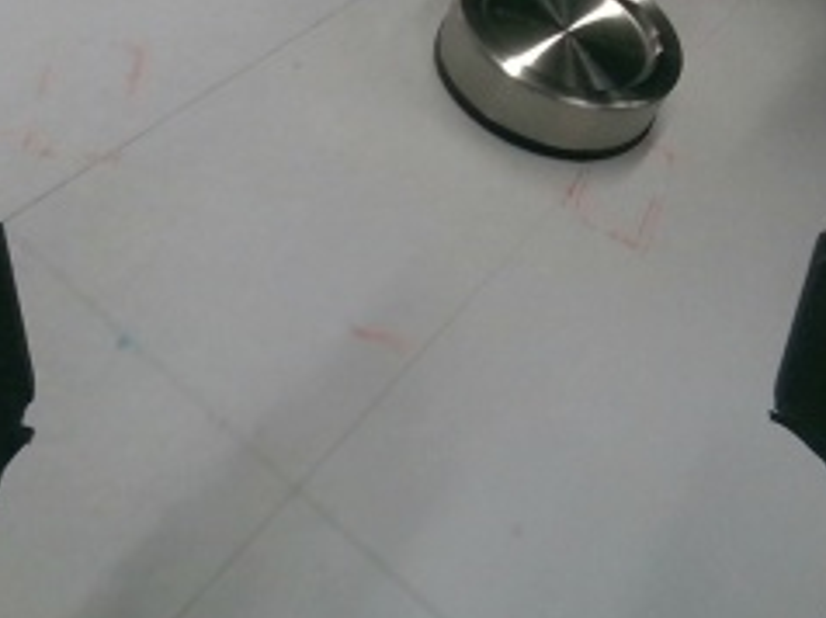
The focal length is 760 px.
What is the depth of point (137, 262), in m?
0.177
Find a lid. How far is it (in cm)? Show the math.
Position in the image: (560, 46)
Edges: (456, 2), (658, 103)
Span in pixels = √((658 - 456)² + (103 - 2)²) = 226 px
Actual span ≈ 6.7 cm
Depth = focal length × actual span / span in pixels = 760 × 6.7 / 226 = 22.5 cm
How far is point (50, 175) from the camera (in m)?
0.185
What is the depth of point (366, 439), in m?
0.166
